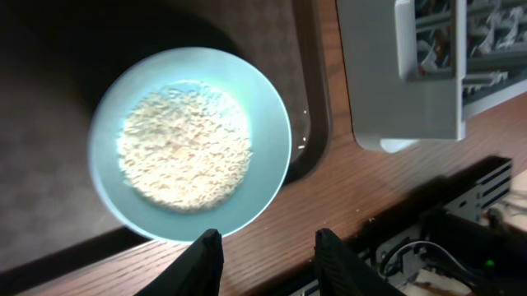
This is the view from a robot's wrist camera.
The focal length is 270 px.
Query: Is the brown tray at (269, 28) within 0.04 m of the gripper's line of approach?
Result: No.
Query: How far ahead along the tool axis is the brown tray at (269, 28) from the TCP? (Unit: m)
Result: Still 0.164 m.
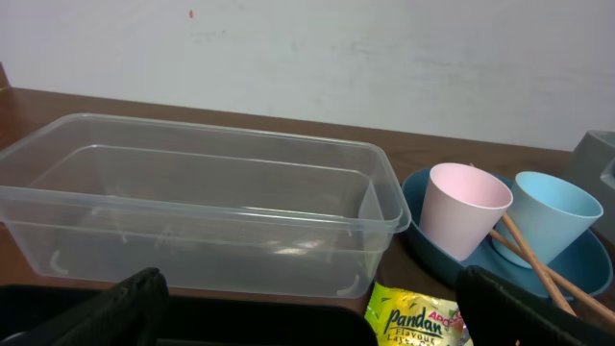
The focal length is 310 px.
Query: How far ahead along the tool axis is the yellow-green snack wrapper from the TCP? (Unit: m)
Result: Still 0.093 m.
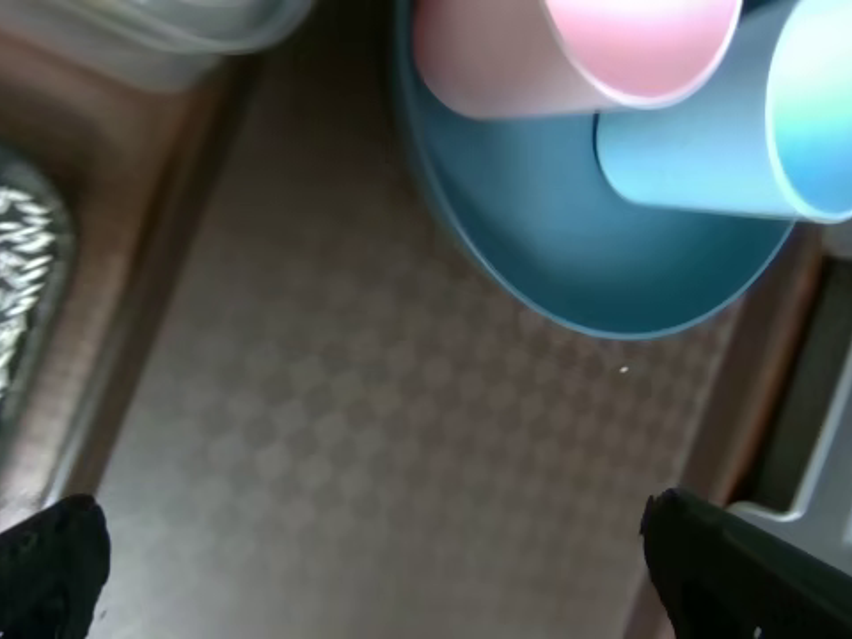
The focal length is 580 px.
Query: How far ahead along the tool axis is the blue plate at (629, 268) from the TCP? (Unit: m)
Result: Still 0.165 m.
